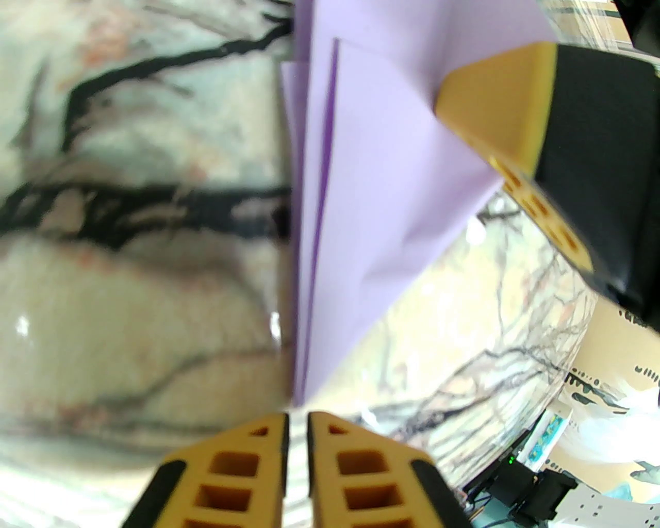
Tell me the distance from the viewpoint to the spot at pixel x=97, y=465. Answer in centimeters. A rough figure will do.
7
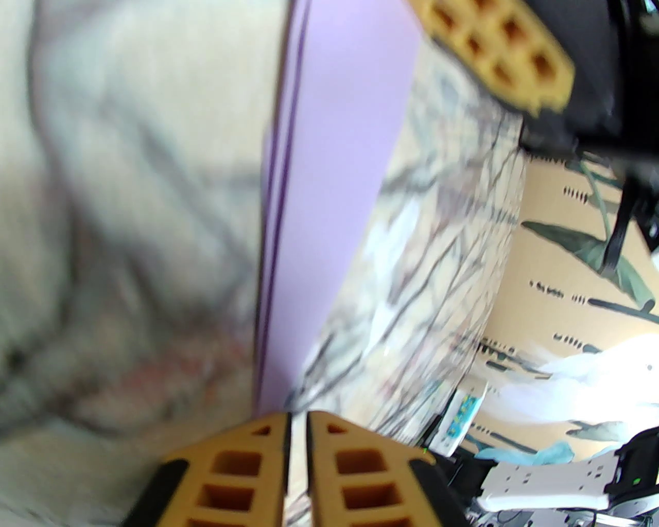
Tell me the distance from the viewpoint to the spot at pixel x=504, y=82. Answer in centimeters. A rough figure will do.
8
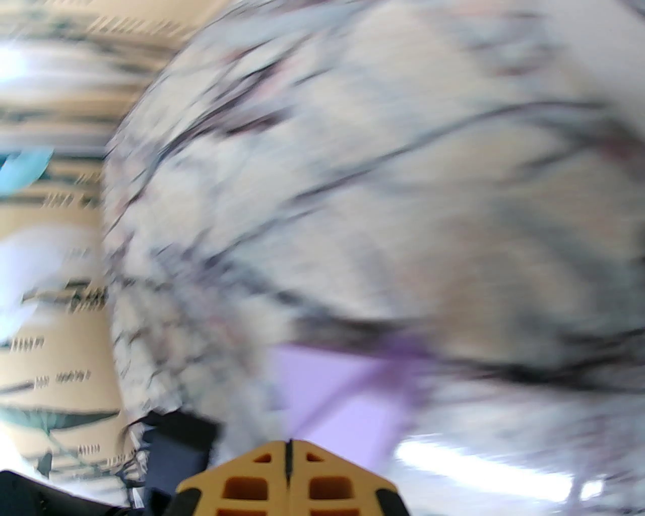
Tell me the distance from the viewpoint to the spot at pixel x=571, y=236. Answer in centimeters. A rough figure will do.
7
